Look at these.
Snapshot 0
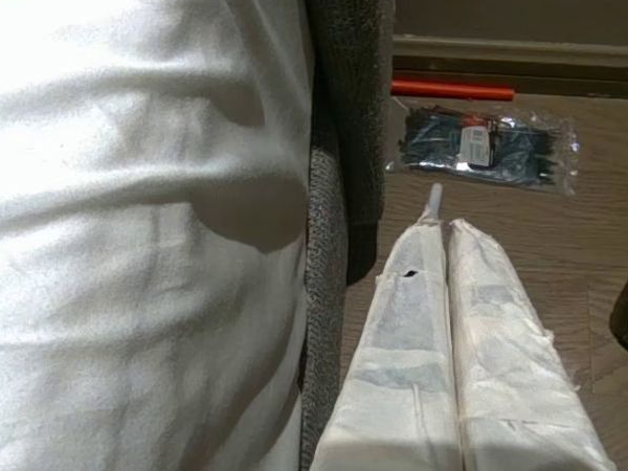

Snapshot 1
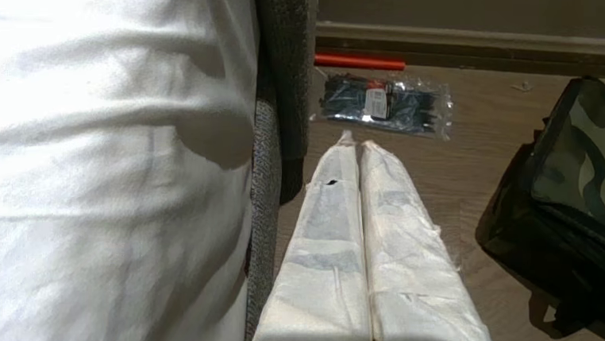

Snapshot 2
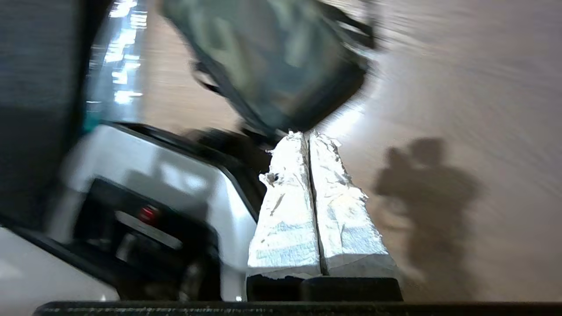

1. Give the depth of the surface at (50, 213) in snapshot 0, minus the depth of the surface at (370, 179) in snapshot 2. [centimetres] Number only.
-43.1
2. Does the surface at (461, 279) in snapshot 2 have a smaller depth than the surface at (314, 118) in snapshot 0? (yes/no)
No.
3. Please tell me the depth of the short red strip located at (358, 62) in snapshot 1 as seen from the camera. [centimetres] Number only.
85.7
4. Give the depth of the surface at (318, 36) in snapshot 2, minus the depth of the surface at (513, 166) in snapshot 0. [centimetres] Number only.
-37.3
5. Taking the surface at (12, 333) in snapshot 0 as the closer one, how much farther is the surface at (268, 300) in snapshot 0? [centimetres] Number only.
11.6
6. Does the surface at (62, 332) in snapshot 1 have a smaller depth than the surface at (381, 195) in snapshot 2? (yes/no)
Yes.
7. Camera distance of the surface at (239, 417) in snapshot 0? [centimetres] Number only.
24.4
